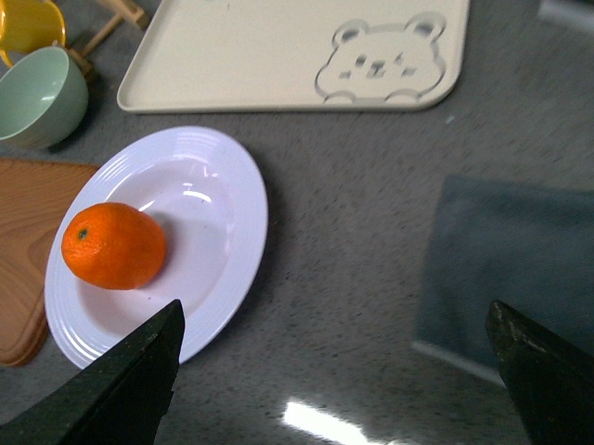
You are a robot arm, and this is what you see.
does the plate at 190,176 fall within 100mm of gripper tips
Options: No | Yes

No

does the gripper need to shift left to line up with the orange
Options: Yes | No

Yes

Let me know the depth of the orange.
Options: 280mm | 405mm | 586mm

280mm

